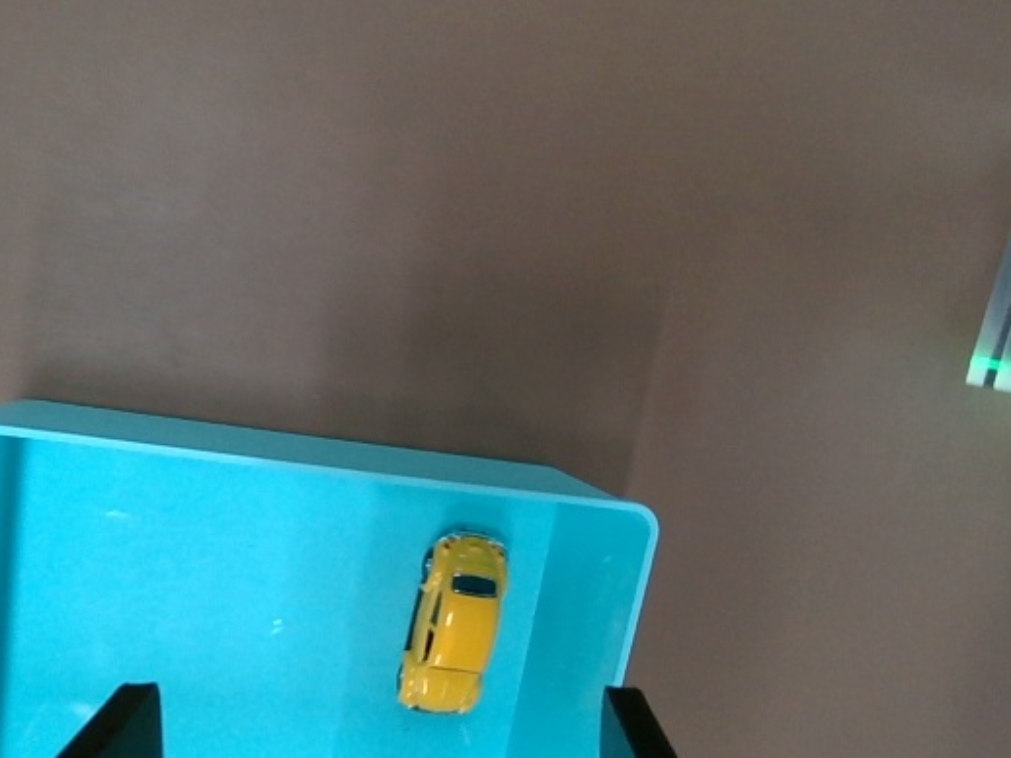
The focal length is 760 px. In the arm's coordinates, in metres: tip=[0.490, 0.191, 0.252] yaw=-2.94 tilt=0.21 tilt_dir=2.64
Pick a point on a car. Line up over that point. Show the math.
Car: at (453, 624)
Spot straight below the gripper: (342, 463)
Offset right in the picture ≈ 0.055 m
Offset up in the picture ≈ -0.100 m
Picture right, in the arm's axes = (cos(yaw), sin(yaw)) = (cos(-2.94), sin(-2.94)) = (-0.980, -0.200)
Picture up, in the arm's axes = (-sin(yaw), cos(yaw)) = (0.200, -0.980)
Move = offset right * picture right + offset up * picture up = 0.055 * (-0.980, -0.200) + (-0.100) * (0.200, -0.980) = (-0.074, 0.087) m
New position = tip + move = (0.490, 0.191) + (-0.074, 0.087) = (0.416, 0.278) m
Length of the move = sqrt((-0.074)^2 + 0.087^2) = 0.114 m
Already lined up (within 0.02 m)? 0.114 >= 0.02, so no
